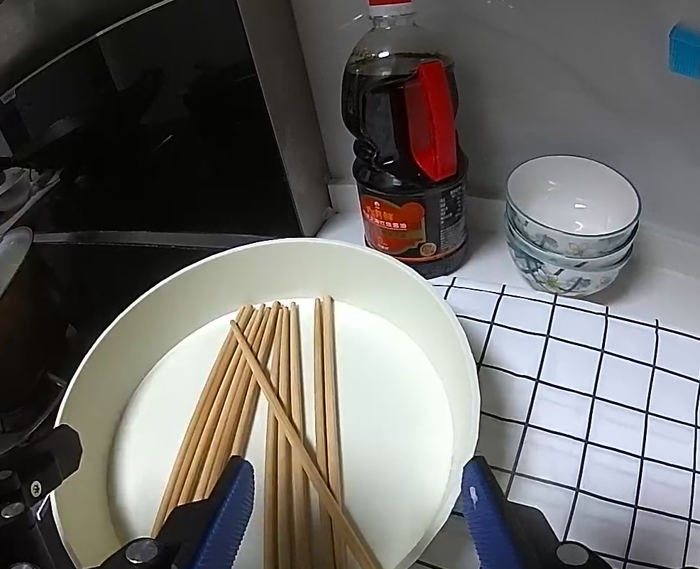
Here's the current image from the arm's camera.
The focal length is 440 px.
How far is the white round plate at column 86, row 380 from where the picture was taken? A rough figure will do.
~292 millimetres
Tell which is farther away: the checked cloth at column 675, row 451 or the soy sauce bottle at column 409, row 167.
The soy sauce bottle
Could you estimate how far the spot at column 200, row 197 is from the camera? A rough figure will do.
~490 millimetres
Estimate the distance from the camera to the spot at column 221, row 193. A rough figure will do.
~474 millimetres
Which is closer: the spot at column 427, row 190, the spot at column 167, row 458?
The spot at column 167, row 458
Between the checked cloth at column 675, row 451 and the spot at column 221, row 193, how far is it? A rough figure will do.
~502 millimetres
